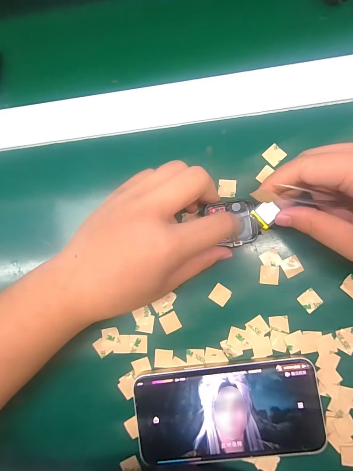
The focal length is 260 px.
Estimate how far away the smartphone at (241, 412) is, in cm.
20.9
